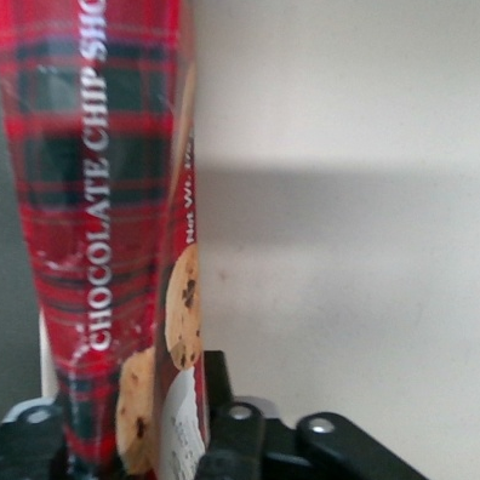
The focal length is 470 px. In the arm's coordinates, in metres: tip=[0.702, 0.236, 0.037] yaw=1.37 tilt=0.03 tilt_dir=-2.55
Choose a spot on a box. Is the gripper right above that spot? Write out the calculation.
Box: at (100, 200)
Spot straight below the gripper: (153, 333)
Gap right in the picture ≈ 0.003 m
Gap up in the picture ≈ 0.068 m
Picture right, in the arm's axes = (cos(yaw), sin(yaw)) = (cos(1.37), sin(1.37)) = (0.199, 0.980)
Picture up, in the arm's axes = (-sin(yaw), cos(yaw)) = (-0.980, 0.199)
Move = gap right × picture right + gap up × picture up = 0.003 × (0.199, 0.980) + 0.068 × (-0.980, 0.199) = (-0.066, 0.016) m
New position = tip + move = (0.702, 0.236) + (-0.066, 0.016) = (0.636, 0.252) m
Distance to move = √((-0.066)² + 0.016²) = 0.068 m
Lined up (within 0.02 m)? 0.068 ≥ 0.02, so no
